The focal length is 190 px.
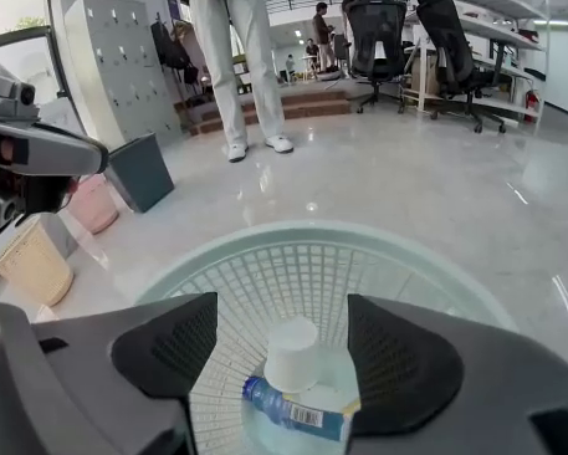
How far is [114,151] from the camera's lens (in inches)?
25.09

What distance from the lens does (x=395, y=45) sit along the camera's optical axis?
39.70 inches

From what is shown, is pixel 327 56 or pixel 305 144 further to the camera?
pixel 327 56

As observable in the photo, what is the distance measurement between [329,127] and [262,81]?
0.641 meters

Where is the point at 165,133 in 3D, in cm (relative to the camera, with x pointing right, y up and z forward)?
(-144.2, 111.0, 186.6)

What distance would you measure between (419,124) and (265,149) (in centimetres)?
116.8

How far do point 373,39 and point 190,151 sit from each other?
184.9 centimetres

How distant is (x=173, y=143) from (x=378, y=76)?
226.3 cm

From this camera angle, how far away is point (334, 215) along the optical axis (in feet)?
1.819

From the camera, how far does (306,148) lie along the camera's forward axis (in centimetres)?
99.1

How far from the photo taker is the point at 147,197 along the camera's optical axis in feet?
2.411

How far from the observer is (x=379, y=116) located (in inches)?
53.94

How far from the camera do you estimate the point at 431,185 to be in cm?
58.3

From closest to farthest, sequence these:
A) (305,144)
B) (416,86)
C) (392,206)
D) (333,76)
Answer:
(392,206), (305,144), (416,86), (333,76)

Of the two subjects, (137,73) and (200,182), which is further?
(137,73)

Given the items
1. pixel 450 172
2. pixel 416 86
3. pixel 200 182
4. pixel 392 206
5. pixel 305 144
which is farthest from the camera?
pixel 416 86

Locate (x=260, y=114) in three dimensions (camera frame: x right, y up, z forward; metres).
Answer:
(-0.132, 0.631, 0.936)

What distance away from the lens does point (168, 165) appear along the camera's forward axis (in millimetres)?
1212

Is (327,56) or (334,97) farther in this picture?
(327,56)

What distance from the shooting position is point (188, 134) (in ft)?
6.711

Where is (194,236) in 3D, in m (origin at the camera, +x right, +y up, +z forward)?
(-0.293, -0.035, 0.582)

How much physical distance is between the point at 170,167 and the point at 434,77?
2439 millimetres

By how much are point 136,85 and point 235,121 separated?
159.0cm
